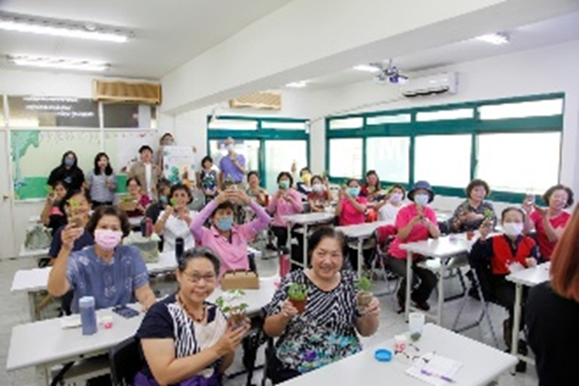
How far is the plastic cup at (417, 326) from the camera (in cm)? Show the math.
Edges: (415, 312), (415, 341)
Physical size ≈ 14.6 cm
Size in the image = 341 - 312 = 29 px
Focal length ≈ 400 px
Distance = focal length * physical size / size in the image = 400 * 14.6 / 29 = 201.4 cm
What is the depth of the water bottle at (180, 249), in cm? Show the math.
Edges: (177, 237), (177, 262)
Physical size ≈ 21.7 cm
Size in the image = 262 - 237 = 25 px
Distance = focal length * physical size / size in the image = 400 * 21.7 / 25 = 347.2 cm
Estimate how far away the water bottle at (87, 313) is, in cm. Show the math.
Edges: (86, 296), (89, 334)
Physical size ≈ 20.3 cm
Size in the image = sqrt((89 - 86)^2 + (334 - 296)^2) = 38 px
Distance = focal length * physical size / size in the image = 400 * 20.3 / 38 = 213.7 cm
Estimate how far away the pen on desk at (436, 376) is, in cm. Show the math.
Edges: (420, 370), (453, 380)
Physical size ≈ 14.3 cm
Size in the image = sqrt((453 - 420)^2 + (380 - 370)^2) = 34 px
Distance = focal length * physical size / size in the image = 400 * 14.3 / 34 = 168.2 cm
